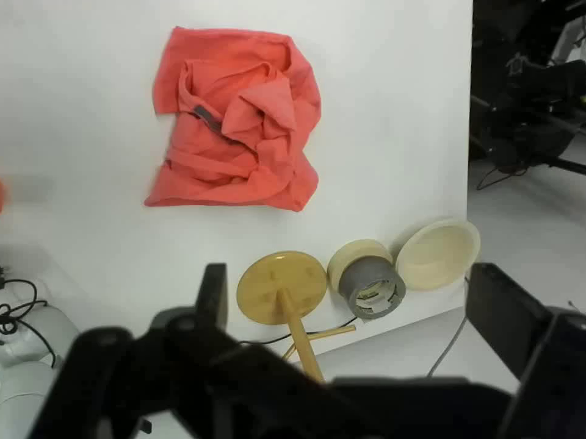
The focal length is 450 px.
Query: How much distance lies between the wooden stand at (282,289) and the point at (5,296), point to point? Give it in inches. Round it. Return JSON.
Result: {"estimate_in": 17}
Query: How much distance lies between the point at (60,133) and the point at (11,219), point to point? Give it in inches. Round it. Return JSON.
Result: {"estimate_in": 6}
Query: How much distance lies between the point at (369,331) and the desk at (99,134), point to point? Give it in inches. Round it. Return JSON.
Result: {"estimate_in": 26}
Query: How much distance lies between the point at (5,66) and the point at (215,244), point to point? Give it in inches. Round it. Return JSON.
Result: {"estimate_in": 15}
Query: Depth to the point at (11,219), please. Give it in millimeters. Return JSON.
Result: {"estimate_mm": 603}
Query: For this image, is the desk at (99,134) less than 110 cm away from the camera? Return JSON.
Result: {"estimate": true}
